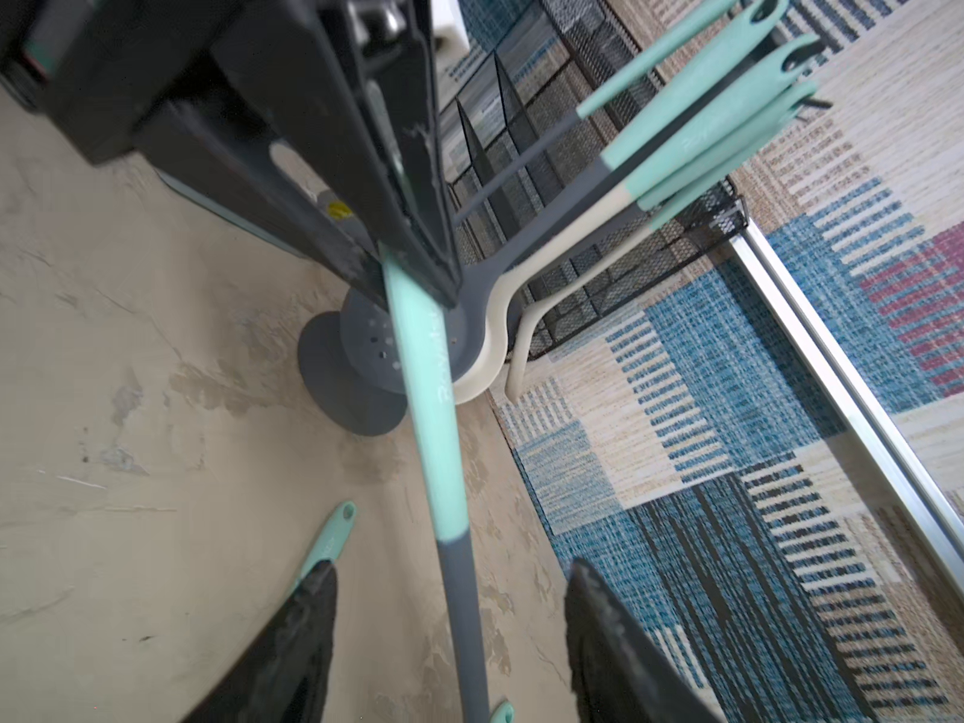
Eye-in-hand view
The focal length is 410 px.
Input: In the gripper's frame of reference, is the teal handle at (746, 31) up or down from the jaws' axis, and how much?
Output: up 5.4 in
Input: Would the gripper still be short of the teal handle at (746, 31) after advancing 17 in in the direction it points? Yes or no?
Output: no
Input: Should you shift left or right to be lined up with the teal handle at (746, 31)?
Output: right
